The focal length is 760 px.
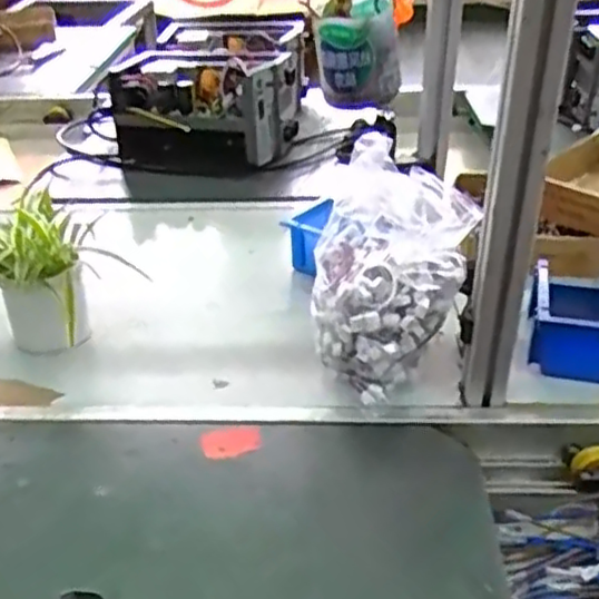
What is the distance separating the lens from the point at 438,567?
60.6 cm

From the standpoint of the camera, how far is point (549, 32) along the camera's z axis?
0.58m

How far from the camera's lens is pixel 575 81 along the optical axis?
1452mm

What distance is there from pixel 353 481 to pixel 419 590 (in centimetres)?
12.8

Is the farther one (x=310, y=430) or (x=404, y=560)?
(x=310, y=430)

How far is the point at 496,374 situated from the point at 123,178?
2.751 feet

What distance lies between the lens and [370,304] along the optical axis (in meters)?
0.75

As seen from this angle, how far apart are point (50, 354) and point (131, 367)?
0.367 feet

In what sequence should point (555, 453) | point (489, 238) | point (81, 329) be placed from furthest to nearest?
point (81, 329) > point (555, 453) > point (489, 238)

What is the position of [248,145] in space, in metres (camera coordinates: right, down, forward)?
(-0.084, -0.254, 1.262)

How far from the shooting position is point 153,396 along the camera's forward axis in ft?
2.58

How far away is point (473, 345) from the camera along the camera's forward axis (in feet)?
2.43

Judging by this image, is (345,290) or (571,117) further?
(571,117)

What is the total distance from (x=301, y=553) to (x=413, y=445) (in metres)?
0.15

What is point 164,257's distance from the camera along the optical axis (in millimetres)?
1381

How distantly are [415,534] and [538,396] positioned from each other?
0.23 meters

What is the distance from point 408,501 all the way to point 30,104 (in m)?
1.38

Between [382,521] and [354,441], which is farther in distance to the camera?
[354,441]

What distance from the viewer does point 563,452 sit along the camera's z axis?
2.487ft

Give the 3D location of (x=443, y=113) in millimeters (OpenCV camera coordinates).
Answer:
(201, -260, 1079)

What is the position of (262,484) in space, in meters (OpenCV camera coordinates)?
(-0.035, 0.173, 0.698)

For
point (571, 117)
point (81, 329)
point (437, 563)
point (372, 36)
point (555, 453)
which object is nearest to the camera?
point (372, 36)

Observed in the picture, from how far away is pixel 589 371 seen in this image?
30.81 inches
